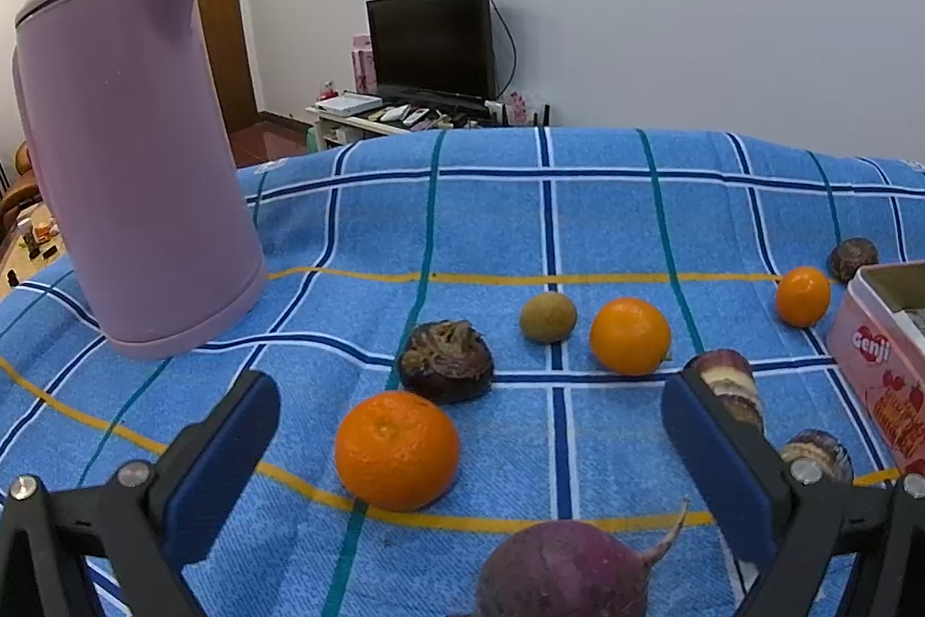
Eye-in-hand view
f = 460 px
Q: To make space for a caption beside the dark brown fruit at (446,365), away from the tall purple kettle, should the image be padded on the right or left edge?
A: right
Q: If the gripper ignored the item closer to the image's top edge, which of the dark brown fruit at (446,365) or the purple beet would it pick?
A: the purple beet
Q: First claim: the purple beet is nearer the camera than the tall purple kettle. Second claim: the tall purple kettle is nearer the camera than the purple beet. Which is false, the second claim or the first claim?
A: the second claim
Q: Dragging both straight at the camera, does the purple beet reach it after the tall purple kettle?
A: no
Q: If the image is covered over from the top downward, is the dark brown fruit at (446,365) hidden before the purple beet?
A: yes
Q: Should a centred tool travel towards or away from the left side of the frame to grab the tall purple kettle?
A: towards
